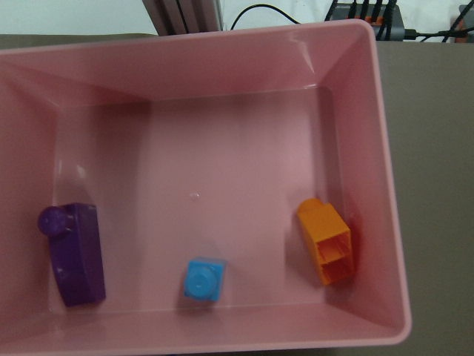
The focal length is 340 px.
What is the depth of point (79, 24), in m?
0.52
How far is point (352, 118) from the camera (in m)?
0.31
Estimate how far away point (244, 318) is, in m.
0.30
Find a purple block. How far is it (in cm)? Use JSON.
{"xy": [69, 226], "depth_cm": 31.0}
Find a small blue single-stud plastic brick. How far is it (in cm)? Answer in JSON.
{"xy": [203, 282], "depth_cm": 28.2}
